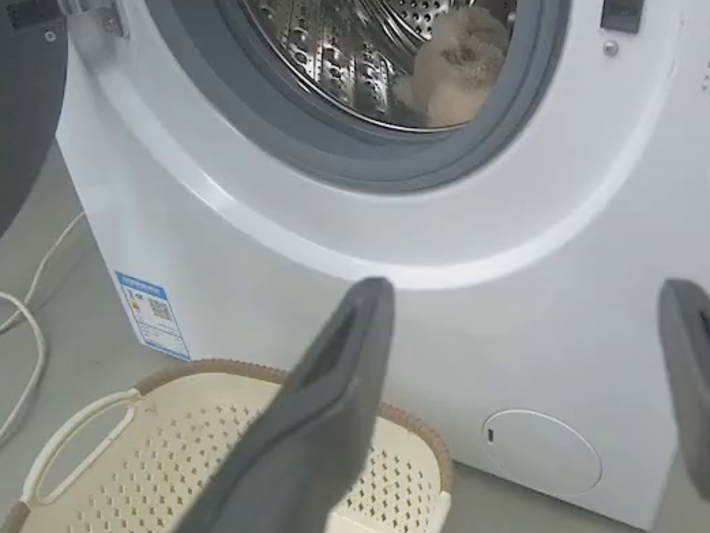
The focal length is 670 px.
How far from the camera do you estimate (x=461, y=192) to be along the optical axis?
495 millimetres

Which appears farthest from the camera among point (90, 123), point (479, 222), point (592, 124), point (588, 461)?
point (90, 123)

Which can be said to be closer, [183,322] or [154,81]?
[154,81]

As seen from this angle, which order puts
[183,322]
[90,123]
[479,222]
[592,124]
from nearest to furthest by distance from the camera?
[592,124] < [479,222] < [90,123] < [183,322]

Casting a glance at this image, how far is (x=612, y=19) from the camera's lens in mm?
360

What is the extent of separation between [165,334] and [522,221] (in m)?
0.487

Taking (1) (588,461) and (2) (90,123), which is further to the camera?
(2) (90,123)

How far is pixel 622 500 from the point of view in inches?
22.42

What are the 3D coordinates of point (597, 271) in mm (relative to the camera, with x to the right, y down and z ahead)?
(166, 4, 441)

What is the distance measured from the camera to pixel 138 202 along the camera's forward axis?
2.262 feet

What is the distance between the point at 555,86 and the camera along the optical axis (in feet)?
1.332

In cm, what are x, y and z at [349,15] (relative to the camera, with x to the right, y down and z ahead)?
(-0.6, -31.9, 86.6)

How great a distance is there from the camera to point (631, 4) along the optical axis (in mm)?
350

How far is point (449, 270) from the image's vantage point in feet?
1.755

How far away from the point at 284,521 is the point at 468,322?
1.553 feet

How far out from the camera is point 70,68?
63.5cm

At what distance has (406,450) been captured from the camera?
0.575 meters

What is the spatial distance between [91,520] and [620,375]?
0.448 meters

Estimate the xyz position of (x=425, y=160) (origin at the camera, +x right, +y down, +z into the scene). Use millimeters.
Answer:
(52, -79, 492)

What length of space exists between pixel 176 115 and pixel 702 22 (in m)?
0.445

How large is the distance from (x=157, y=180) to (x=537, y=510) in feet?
1.574

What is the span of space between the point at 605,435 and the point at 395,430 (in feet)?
0.582
